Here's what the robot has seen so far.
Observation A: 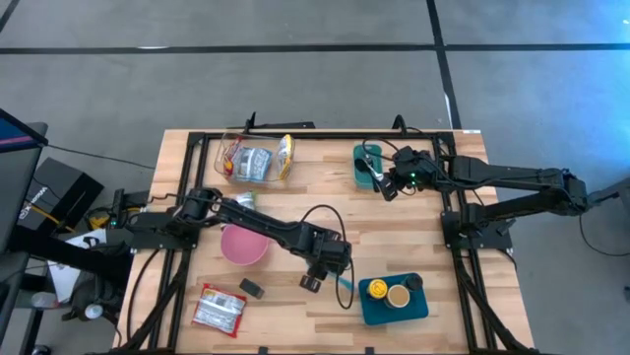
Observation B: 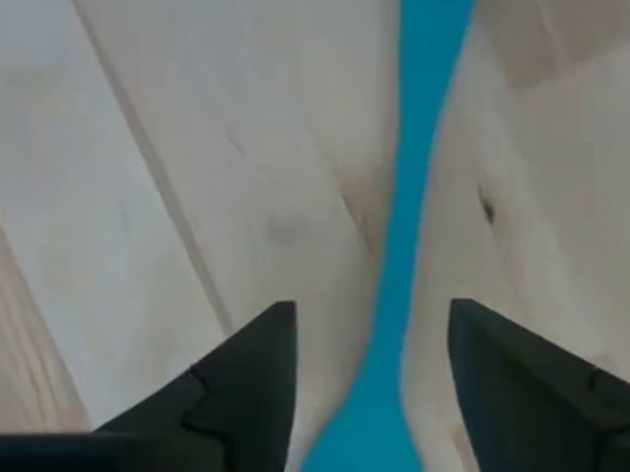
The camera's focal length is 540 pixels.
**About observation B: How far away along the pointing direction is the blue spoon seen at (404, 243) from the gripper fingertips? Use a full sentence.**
Along the gripper's pointing direction, the blue spoon seen at (404, 243) lies ahead of the fingertips by 3.8 cm.

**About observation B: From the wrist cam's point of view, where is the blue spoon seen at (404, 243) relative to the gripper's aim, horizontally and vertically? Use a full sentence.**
The sideways and vertical offset from the gripper's axis to the blue spoon seen at (404, 243) is 0.9 cm to the right and 0.3 cm up.

